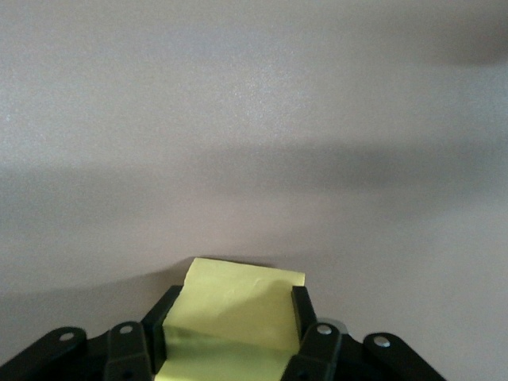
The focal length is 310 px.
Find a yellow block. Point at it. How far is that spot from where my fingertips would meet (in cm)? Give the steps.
Where the fingertips would meet: at (237, 310), depth: about 16.4 cm
Yellow block: at (230, 325), depth: about 12.3 cm
Forward = object depth - fingertip depth = 12.3 - 16.4 = -4.1 cm
Right of the fingertips: about 0.0 cm
Down from the fingertips: about -0.9 cm
Straight-line distance = sqrt(forward^2 + right^2 + down^2) = sqrt((-4.1)^2 + 0.0^2 + (-0.9)^2) = 4.2 cm
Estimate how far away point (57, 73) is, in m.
0.147
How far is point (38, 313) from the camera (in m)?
0.161
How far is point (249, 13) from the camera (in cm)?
16.7
